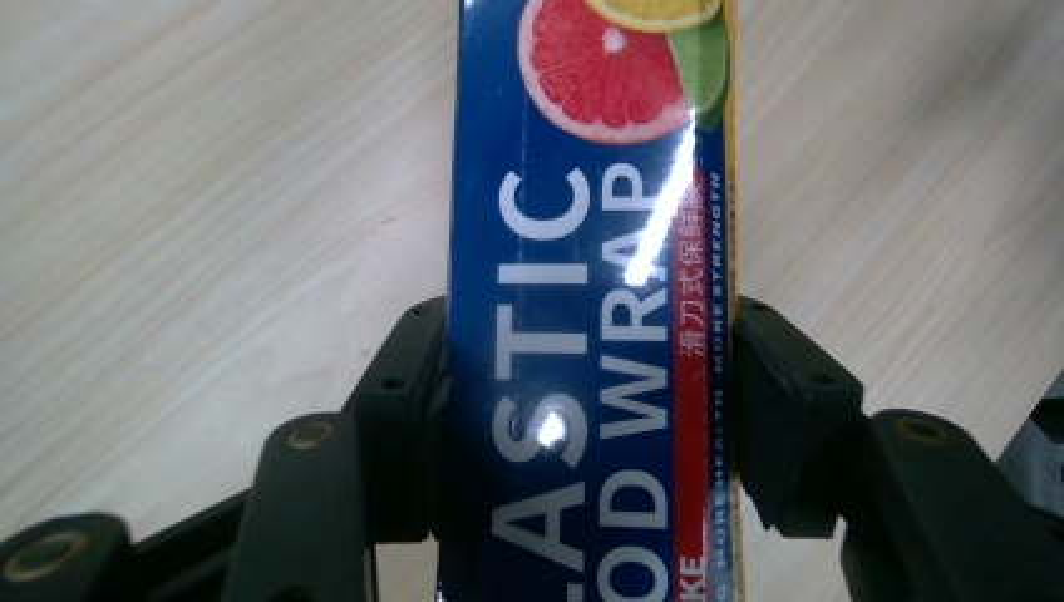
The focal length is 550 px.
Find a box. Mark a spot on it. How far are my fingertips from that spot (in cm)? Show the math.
Where the fingertips would meet: pixel (578, 337), depth ≈ 11.4 cm
Box: pixel (593, 510), depth ≈ 7.9 cm
Ahead = object depth - fingertip depth = 7.9 - 11.4 = -3.5 cm
Right of the fingertips ≈ -0.1 cm
Down from the fingertips ≈ 2.3 cm
Distance = √(ahead² + right² + down²) = √((-3.5)² + (-0.1)² + 2.3²) = 4.2 cm
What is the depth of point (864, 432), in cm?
6.8
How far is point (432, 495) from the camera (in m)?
0.08
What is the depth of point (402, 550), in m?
0.20
